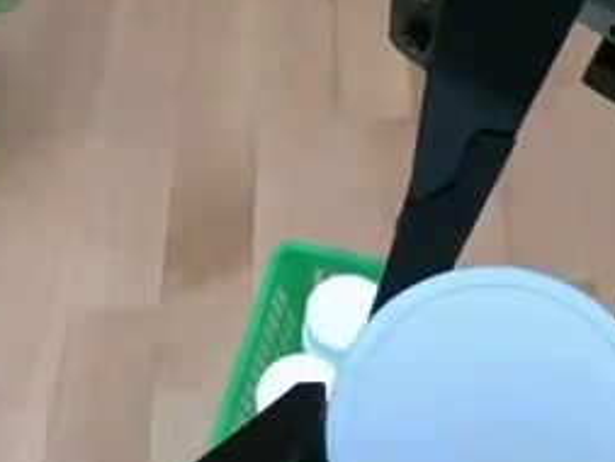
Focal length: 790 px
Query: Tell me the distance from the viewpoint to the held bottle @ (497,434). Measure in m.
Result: roughly 0.076 m
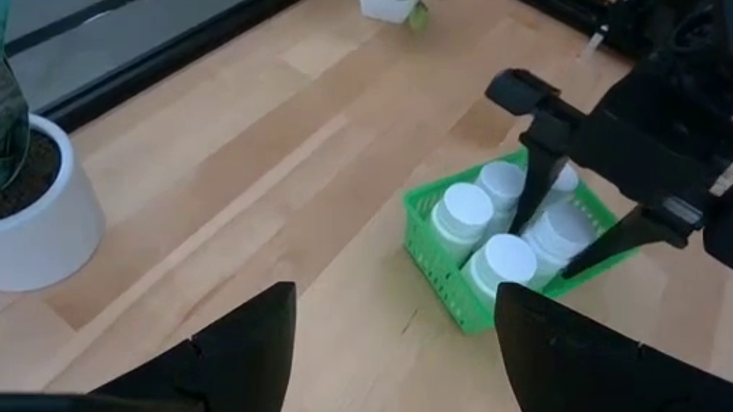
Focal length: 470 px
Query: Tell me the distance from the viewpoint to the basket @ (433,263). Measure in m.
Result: roughly 0.342 m
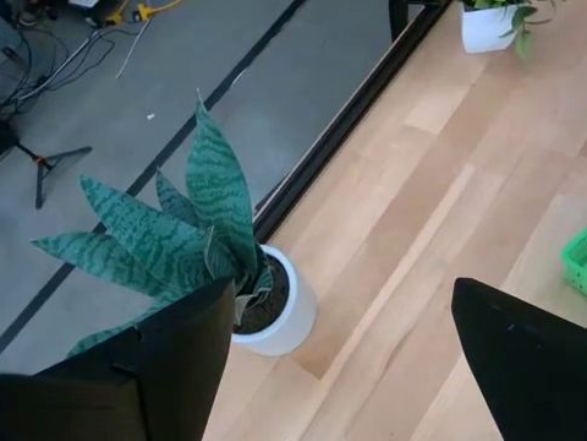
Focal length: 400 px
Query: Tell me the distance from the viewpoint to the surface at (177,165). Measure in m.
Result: roughly 1.861 m
